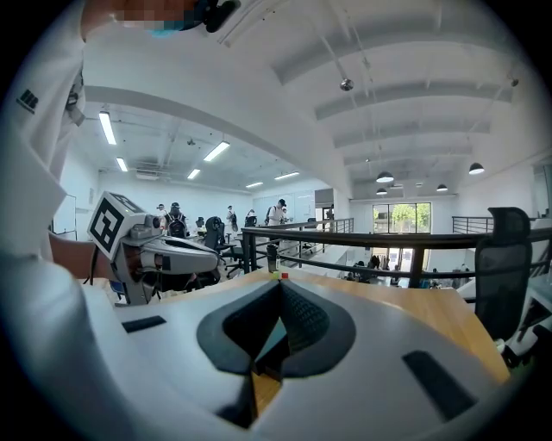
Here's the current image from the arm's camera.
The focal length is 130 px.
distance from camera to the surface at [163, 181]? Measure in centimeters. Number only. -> 443.8
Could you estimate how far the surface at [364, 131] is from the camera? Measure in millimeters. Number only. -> 3209
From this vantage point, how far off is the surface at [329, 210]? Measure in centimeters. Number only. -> 531.0
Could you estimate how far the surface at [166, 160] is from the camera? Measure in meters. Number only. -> 4.044
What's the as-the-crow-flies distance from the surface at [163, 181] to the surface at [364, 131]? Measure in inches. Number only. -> 310.2
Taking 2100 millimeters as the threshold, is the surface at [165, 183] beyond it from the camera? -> yes
